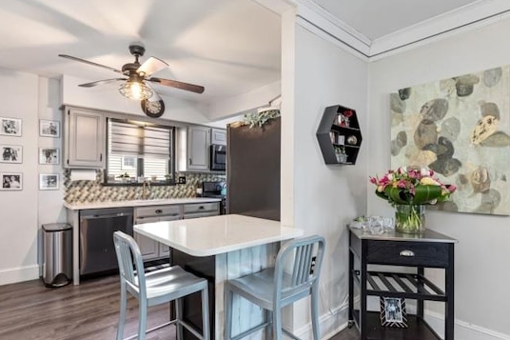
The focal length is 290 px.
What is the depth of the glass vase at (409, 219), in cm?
208.0
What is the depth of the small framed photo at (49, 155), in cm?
373.0
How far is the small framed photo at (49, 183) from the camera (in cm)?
372.7
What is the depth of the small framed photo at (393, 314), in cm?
226.2
